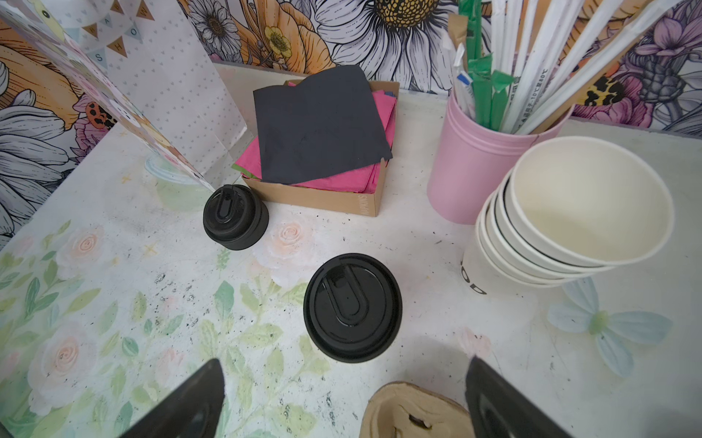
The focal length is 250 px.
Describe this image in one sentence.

A wrist or gripper camera looks down at a floral-patterned table with black cup lids, a stack of paper cups, a pink container of wrapped sticks, a box of dark and pink napkins, and part of a cardboard cup carrier, with dark gripper fingers at the bottom edge.

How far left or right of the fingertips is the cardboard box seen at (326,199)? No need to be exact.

3 cm to the left

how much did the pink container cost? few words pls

Can't tell from the photo.

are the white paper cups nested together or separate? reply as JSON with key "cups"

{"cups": "nested"}

